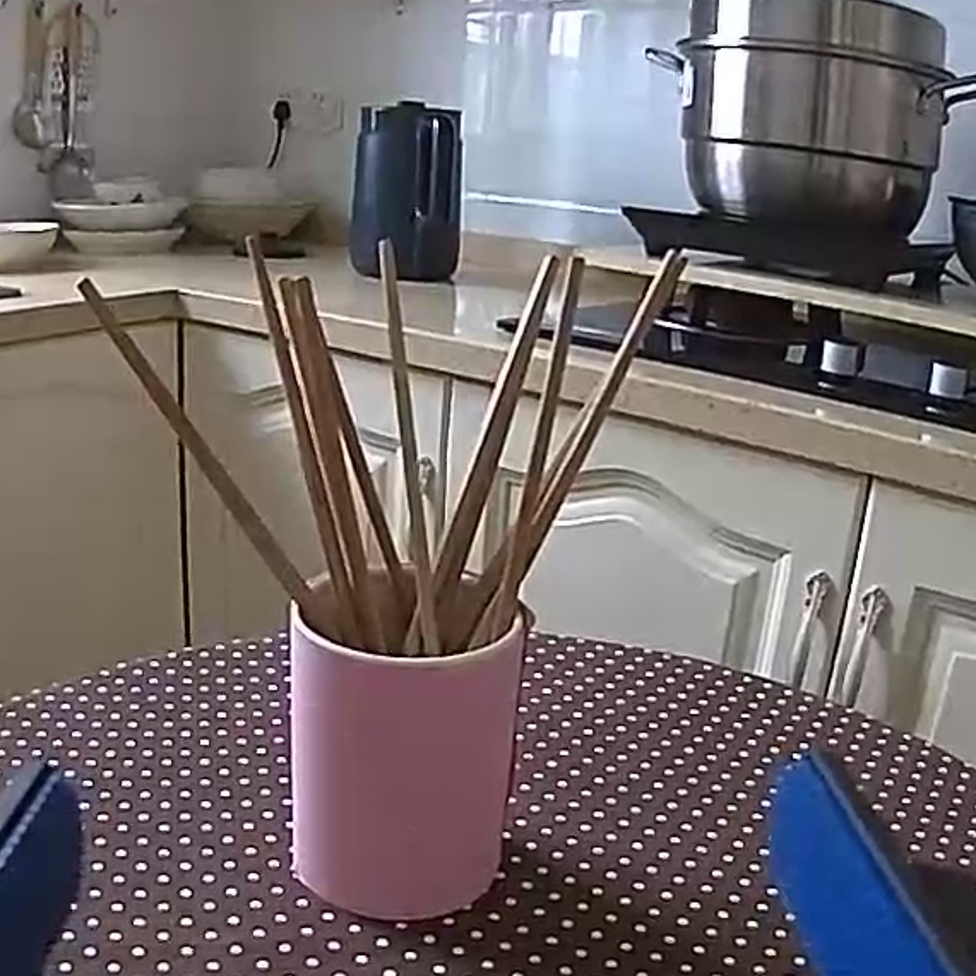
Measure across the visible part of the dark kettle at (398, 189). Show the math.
True size ≈ 14.5 cm
Opposite edges: (351, 187), (462, 194)
Apparent size = √((462 - 351)² + (194 - 187)²) = 111 px
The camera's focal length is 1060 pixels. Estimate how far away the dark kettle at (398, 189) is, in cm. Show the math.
Distance = focal length · true size / apparent size = 1060 · 14.5 / 111 = 138.5 cm
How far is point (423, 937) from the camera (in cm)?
36.2
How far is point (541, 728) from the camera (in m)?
0.502
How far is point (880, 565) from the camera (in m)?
0.765
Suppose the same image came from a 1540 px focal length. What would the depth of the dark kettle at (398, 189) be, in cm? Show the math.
Distance = focal length · true size / apparent size = 1540 · 14.5 / 111 = 201.2 cm
